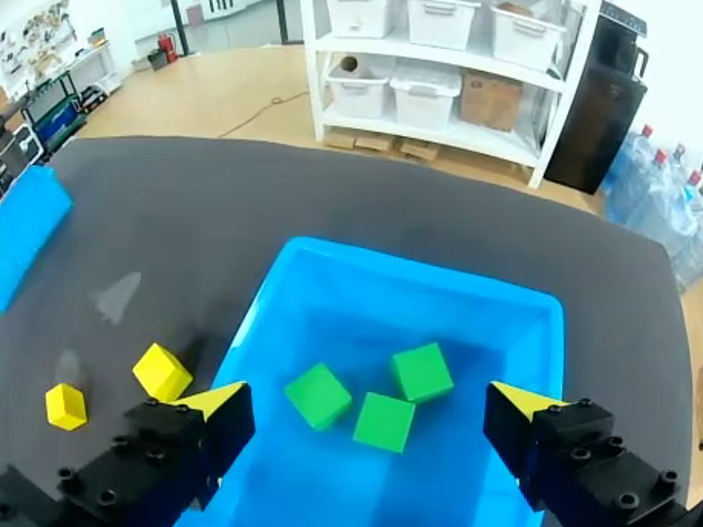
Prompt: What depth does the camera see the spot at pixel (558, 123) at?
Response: ~104.8 centimeters.

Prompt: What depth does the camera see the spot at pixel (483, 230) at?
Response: ~28.1 centimeters.

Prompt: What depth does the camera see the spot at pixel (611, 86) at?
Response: ~85.2 centimeters.

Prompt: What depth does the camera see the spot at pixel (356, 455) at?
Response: ~17.8 centimeters.

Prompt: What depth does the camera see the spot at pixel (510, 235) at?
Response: ~27.6 centimeters.

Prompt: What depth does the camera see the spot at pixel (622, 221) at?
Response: ~104.5 centimeters.

